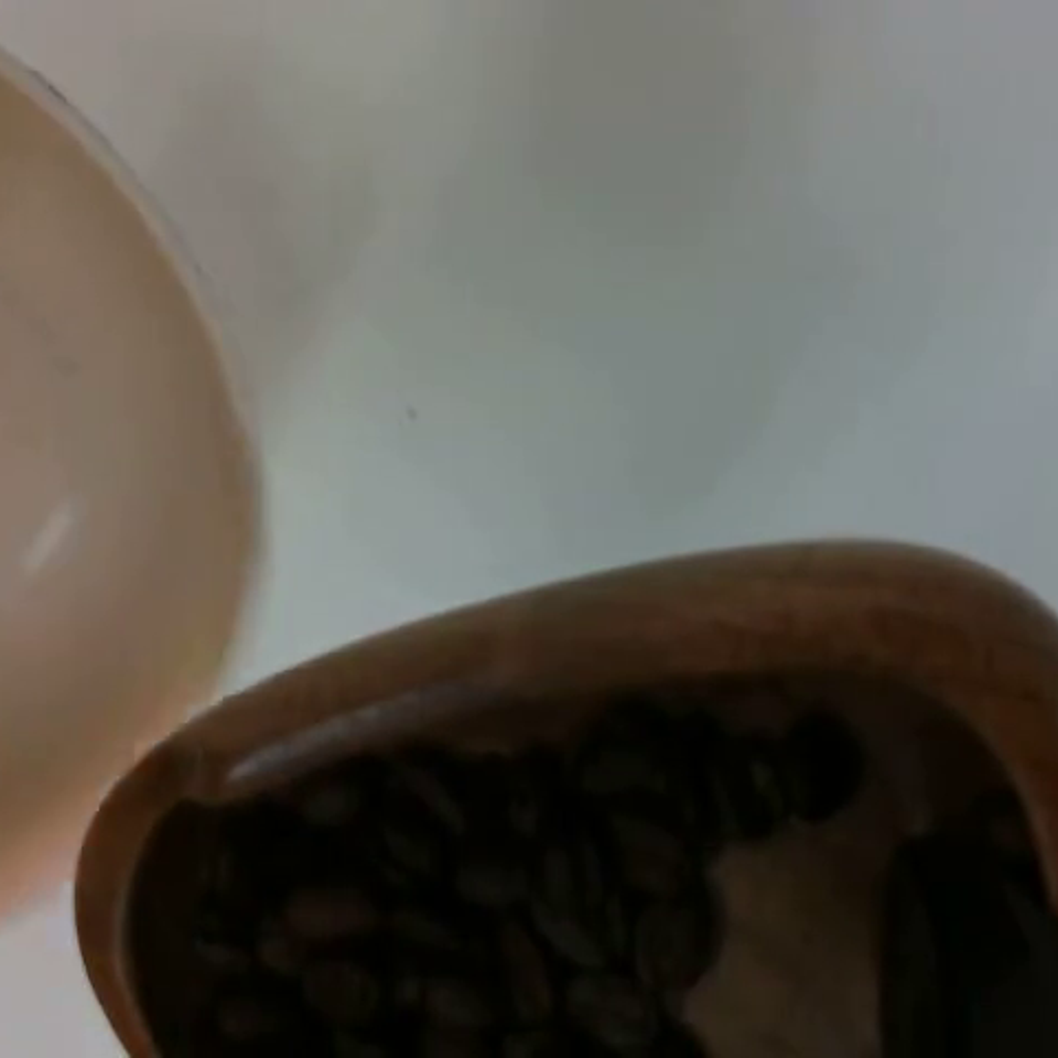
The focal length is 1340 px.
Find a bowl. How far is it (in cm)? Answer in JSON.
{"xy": [12, 508], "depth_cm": 33.4}
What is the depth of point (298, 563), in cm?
34.1
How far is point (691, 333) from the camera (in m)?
0.34
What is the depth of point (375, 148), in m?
0.33
